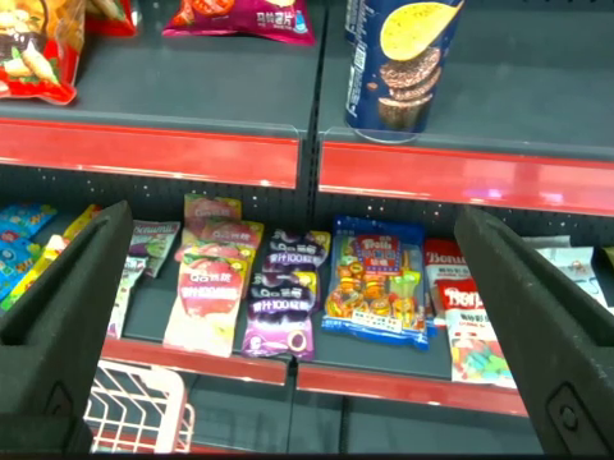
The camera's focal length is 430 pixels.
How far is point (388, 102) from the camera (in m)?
0.305
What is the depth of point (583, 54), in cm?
43.0
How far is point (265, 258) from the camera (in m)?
0.734
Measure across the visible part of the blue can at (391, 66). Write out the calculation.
Real size ≈ 6.1 cm
Edges: (353, 62), (440, 73)
Size in pixels = √((440 − 353)² + (73 − 62)²) = 88 px
